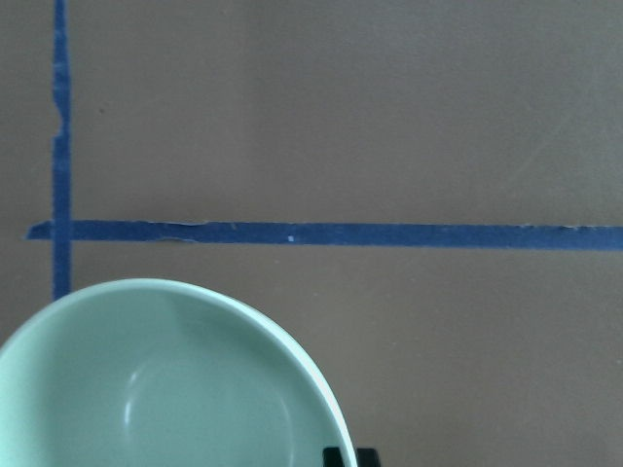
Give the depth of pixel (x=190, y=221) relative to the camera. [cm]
20.9
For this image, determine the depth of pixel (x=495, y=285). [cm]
19.1
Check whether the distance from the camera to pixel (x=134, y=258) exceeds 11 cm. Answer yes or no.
Yes.
